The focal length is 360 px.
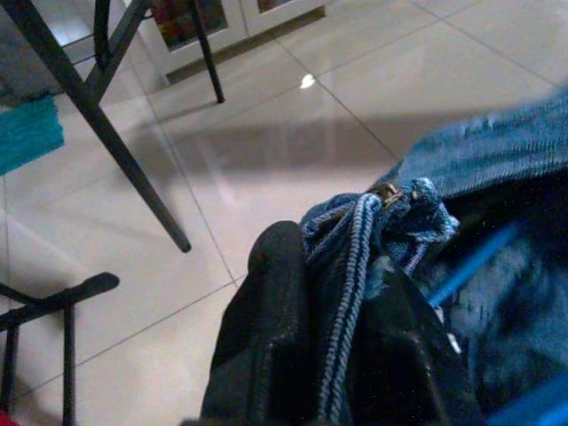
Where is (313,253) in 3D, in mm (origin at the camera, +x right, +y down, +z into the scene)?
(6, 9, 83)

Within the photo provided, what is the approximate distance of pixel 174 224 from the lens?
849 millimetres

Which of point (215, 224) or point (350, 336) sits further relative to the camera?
point (215, 224)

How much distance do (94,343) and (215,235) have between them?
1.233ft

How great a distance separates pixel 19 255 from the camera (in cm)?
98.0

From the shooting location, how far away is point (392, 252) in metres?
0.089

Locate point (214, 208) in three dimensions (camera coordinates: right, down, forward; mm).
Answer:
(-198, -15, 981)

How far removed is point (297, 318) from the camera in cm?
5.8

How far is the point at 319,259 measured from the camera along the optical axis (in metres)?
0.078

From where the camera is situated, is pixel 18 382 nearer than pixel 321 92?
Yes

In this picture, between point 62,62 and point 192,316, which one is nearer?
point 62,62

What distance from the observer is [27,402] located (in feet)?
2.603

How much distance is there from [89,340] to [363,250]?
0.961 m

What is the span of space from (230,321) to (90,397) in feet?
3.050

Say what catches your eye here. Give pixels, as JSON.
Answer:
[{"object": "blue hanger", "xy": [470, 267]}]

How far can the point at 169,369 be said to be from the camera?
79.9 centimetres

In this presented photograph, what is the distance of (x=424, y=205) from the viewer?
0.083 metres
